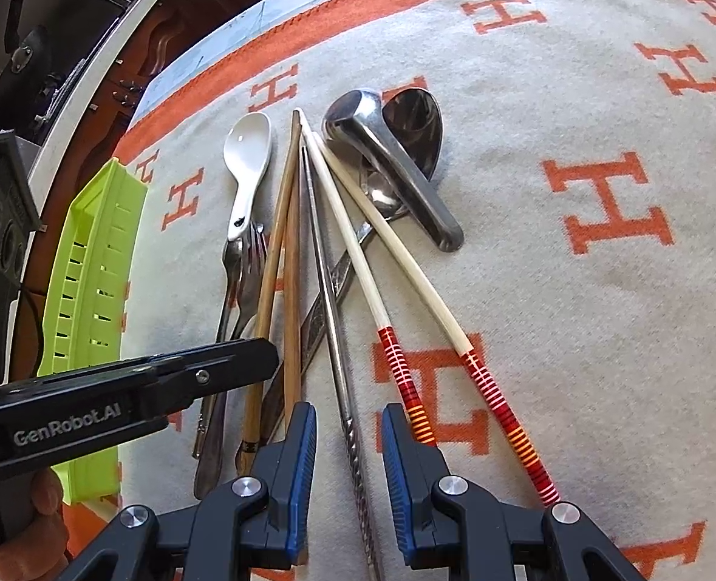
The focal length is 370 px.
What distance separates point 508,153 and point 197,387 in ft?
0.53

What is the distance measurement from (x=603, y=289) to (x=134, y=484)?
1.004ft

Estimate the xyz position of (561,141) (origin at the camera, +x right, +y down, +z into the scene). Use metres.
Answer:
(0.090, -0.069, 0.139)

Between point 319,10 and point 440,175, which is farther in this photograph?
point 319,10

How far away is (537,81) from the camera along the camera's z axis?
0.501 feet

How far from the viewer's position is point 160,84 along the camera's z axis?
42.8cm

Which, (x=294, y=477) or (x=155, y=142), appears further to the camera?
(x=155, y=142)

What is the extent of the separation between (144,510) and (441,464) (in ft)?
0.24

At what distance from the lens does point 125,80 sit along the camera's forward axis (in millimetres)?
529

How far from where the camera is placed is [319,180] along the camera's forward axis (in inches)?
7.48

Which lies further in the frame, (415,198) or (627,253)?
(415,198)

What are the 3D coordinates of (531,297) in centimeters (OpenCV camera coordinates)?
(6.5, 0.2, 13.0)

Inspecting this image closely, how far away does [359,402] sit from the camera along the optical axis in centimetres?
15.1

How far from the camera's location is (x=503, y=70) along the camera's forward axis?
0.538 feet

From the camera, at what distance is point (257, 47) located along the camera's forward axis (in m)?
0.30

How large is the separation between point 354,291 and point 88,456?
0.23 meters

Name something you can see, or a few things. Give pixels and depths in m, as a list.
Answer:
- steel chopstick [336, 347]: 0.157 m
- green tray [99, 274]: 0.251 m

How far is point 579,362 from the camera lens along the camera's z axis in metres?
0.12
